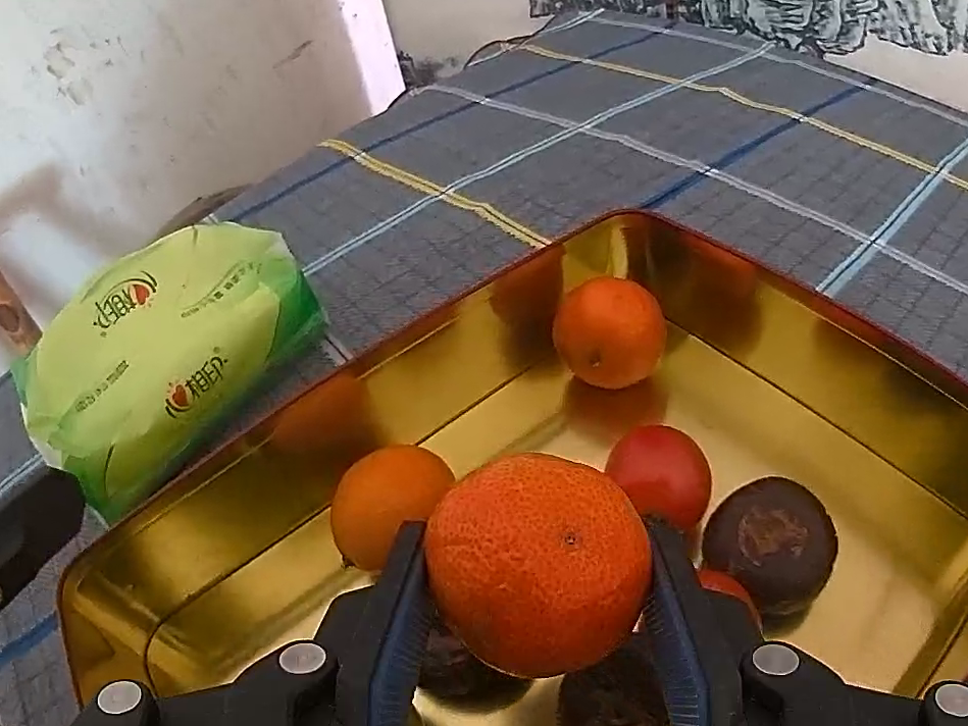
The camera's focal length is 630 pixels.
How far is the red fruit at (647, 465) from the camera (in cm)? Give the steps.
Real size: about 3.1 cm
Opposite edges: (614, 446), (710, 501)
Size in pixels = sqrt((710 - 614)^2 + (501 - 446)^2) = 111 px
Depth = focal length * real size / size in pixels = 630 * 3.1 / 111 = 17.6 cm
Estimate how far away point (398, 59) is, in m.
0.922
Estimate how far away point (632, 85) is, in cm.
43.8
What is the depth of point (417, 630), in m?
0.094
